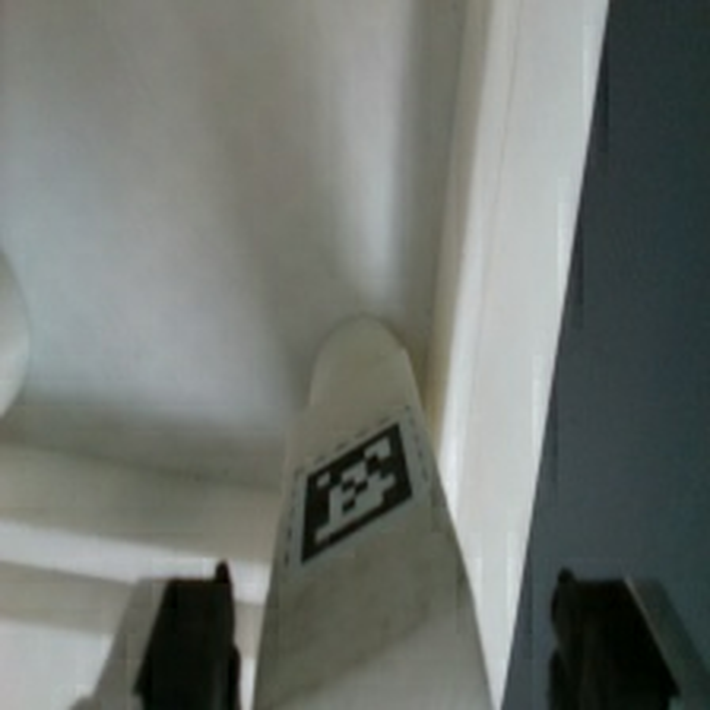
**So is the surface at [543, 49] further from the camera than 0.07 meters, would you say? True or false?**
true

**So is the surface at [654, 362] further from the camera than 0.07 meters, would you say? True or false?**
true

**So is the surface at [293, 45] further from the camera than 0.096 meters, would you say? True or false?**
true

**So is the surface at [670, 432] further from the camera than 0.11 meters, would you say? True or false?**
true

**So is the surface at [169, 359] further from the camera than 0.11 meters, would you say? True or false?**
true

